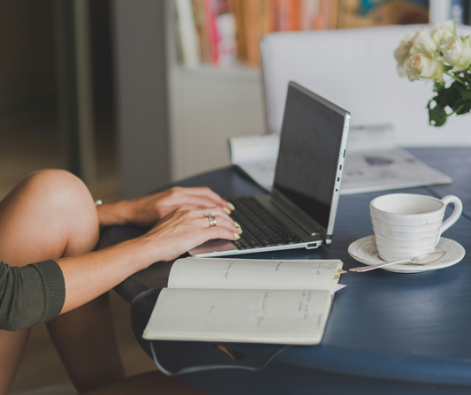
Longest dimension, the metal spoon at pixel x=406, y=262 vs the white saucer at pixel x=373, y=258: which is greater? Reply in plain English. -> In real life, the white saucer.
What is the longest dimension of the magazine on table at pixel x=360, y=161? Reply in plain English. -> 40.0 cm.
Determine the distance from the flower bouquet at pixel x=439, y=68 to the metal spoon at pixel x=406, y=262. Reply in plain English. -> I'd say 32.6 cm.
